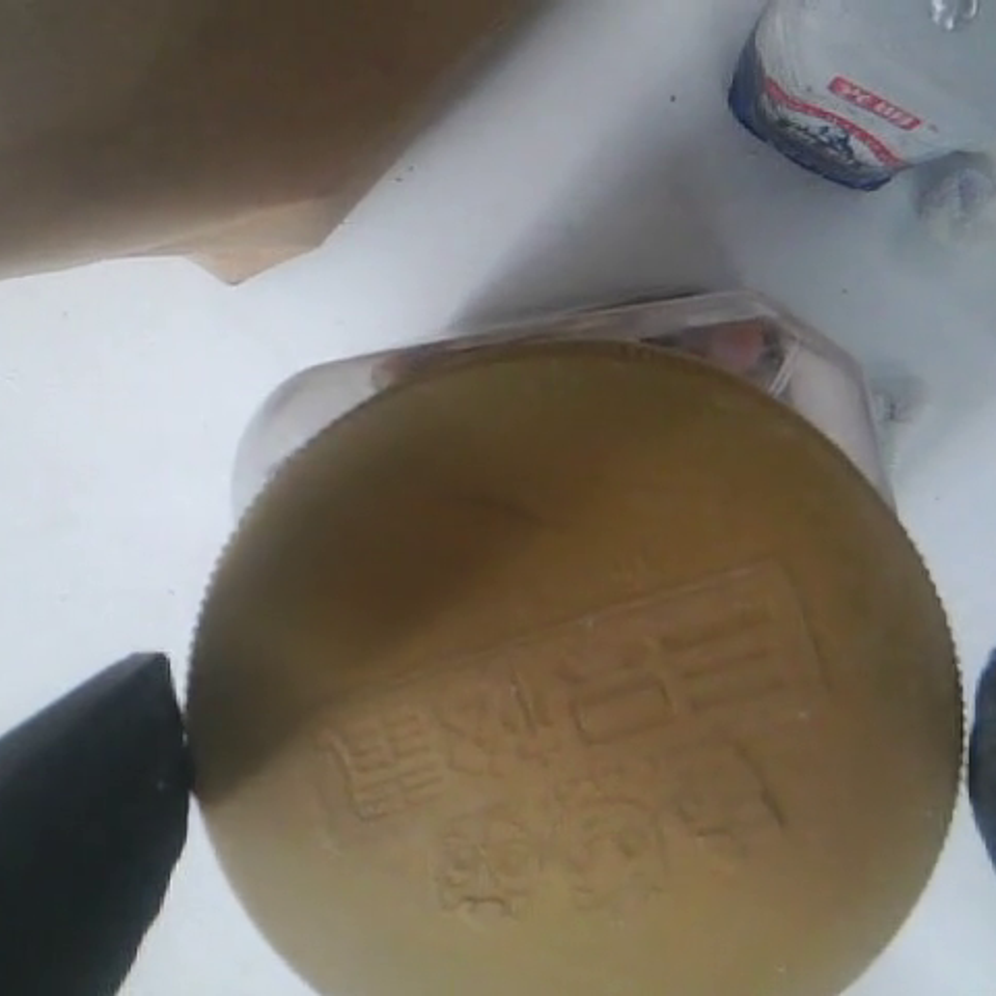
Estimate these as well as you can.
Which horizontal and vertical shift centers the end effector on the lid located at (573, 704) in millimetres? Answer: left by 1, then up by 8
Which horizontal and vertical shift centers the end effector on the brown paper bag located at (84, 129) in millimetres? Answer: left by 65, then up by 64
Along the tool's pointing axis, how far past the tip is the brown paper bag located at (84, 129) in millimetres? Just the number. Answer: 40
